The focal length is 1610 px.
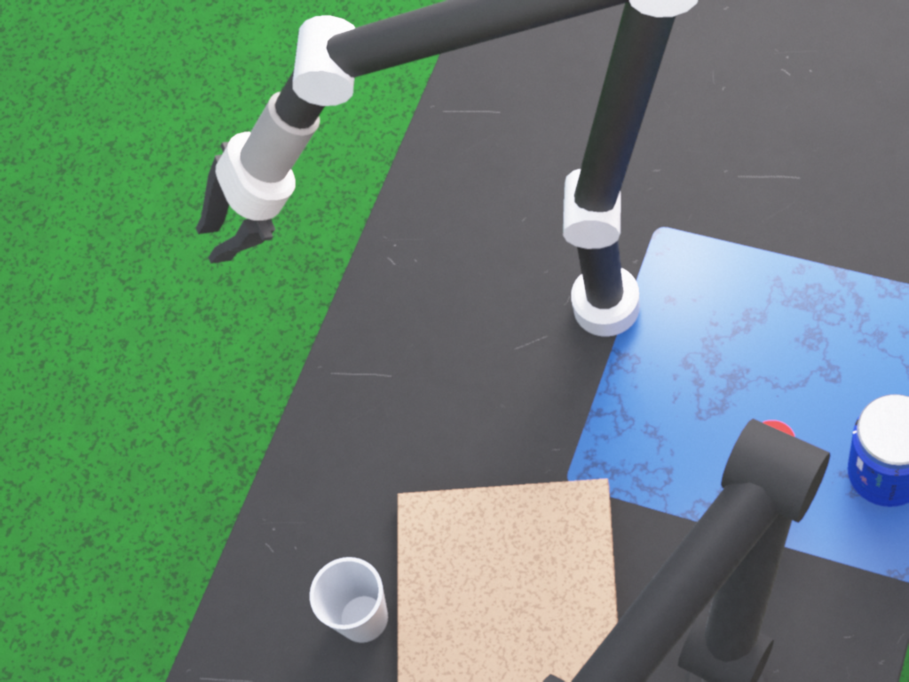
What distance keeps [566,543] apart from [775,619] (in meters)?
0.21

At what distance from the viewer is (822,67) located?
1.76 metres

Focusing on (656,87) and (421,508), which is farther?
(656,87)

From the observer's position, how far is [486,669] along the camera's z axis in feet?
4.90

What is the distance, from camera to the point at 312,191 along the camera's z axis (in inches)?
111.11

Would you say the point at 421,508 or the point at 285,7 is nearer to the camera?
the point at 421,508

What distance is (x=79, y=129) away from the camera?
2.96 m

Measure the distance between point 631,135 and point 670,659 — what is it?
49.1 centimetres

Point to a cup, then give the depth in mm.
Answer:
(350,598), 1559 mm

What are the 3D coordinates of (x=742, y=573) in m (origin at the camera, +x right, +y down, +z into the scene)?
(0.222, 0.179, 1.243)

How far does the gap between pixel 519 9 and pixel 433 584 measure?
57.7 cm

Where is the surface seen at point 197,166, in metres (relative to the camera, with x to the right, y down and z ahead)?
(-0.460, -0.312, 2.884)

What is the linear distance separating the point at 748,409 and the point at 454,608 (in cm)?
35.2

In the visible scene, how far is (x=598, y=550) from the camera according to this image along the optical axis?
152.9 cm

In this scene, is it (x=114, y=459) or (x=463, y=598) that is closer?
(x=463, y=598)

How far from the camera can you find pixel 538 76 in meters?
1.81

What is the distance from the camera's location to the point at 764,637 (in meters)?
1.34

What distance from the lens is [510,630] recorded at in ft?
4.94
